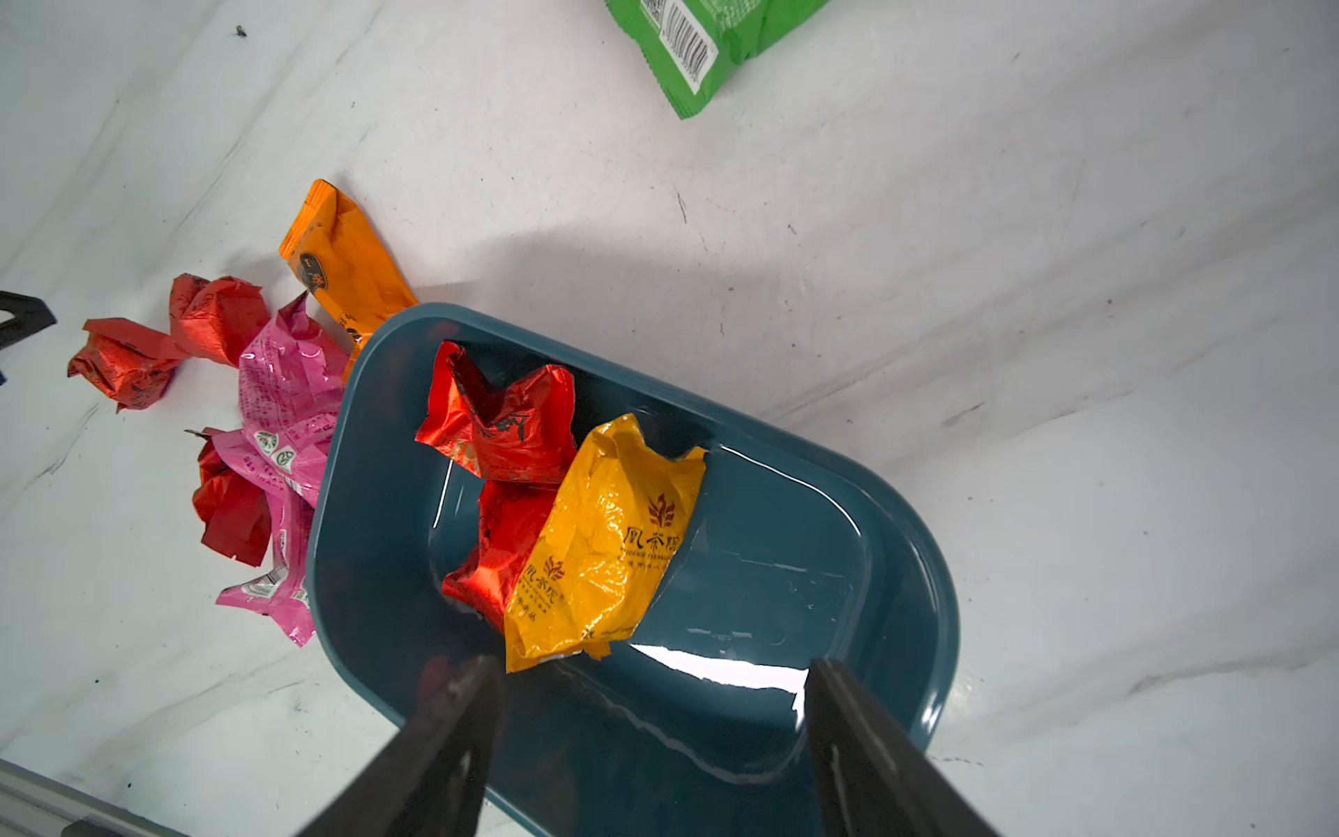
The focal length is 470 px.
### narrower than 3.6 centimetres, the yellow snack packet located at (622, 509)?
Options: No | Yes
No

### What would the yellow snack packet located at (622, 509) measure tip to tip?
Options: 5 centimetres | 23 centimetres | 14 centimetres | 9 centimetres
9 centimetres

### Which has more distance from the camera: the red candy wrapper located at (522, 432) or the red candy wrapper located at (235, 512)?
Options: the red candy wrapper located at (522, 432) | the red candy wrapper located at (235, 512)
the red candy wrapper located at (235, 512)

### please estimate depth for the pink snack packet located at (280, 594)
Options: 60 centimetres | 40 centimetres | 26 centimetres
26 centimetres

